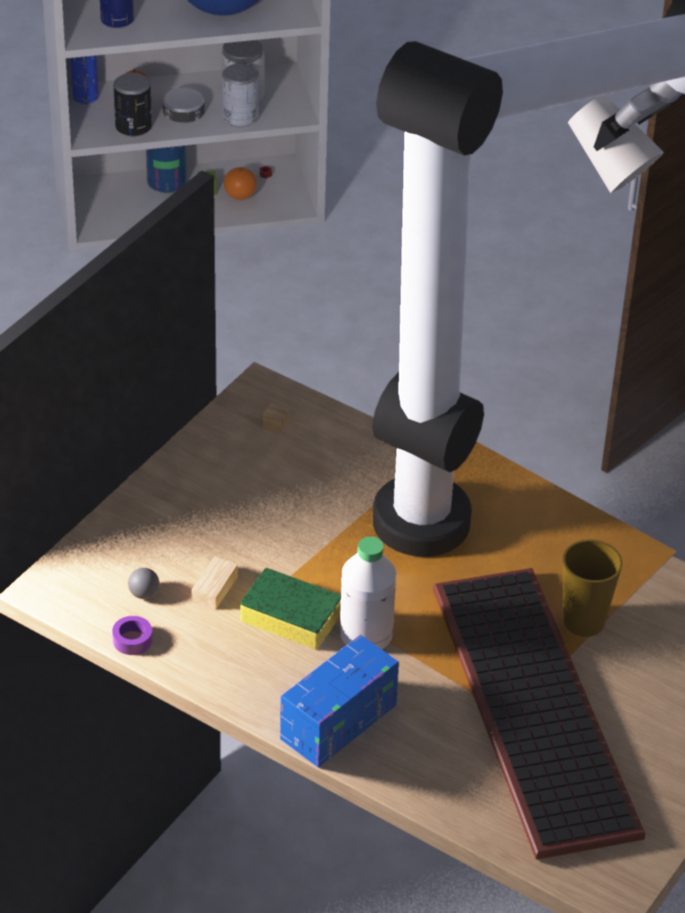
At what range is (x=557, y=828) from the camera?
2.771 metres

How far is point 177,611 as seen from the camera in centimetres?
302.3

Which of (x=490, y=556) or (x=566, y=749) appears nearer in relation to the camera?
(x=566, y=749)

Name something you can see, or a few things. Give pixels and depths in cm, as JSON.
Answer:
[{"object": "keyboard", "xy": [537, 715], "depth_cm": 289.1}, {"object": "block", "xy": [214, 583], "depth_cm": 302.8}]

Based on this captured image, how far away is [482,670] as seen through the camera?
2.941 m

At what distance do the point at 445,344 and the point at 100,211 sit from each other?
92.97 inches

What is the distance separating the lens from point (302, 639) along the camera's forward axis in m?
2.979

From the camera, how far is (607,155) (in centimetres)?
316.6

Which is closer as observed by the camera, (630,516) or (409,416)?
(409,416)

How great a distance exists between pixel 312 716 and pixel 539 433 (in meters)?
1.958

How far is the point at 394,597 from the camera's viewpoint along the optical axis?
9.683 feet

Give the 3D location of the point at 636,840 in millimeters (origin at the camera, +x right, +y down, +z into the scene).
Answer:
(335, 437, 2775)

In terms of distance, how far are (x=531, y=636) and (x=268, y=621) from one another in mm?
322

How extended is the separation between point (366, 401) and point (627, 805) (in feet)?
6.641

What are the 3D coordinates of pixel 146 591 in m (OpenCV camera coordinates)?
(-0.242, 0.167, 3.012)

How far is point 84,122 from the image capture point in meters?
4.961

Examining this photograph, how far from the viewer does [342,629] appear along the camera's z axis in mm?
2980

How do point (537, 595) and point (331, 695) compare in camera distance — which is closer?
point (331, 695)
